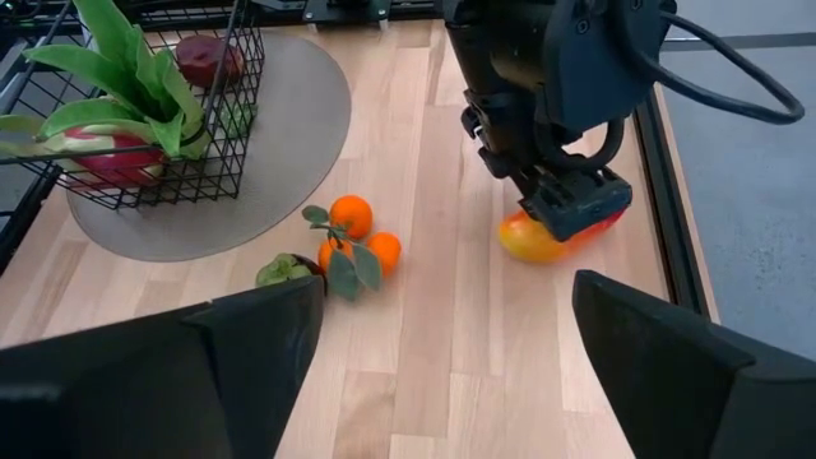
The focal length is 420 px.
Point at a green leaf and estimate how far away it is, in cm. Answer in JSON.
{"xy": [366, 263], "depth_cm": 36.9}
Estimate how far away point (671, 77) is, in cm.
20.4
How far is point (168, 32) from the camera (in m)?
0.654
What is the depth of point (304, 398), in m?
0.363
